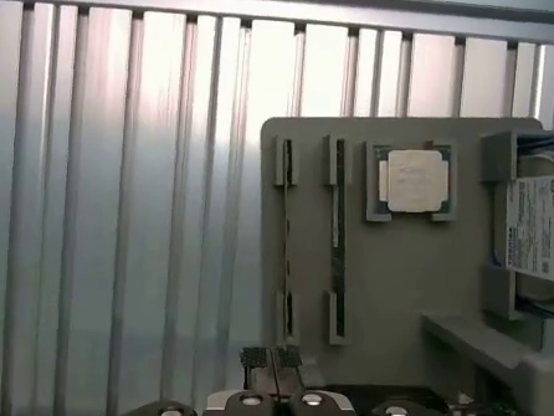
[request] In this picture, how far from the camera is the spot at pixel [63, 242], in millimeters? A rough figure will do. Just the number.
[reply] 349
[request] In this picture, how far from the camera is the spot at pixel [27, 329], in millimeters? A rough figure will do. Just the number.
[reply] 346
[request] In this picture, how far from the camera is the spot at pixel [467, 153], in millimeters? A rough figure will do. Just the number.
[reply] 365
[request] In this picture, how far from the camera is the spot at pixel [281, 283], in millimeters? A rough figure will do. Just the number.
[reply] 352
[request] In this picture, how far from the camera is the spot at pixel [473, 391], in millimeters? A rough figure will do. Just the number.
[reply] 365
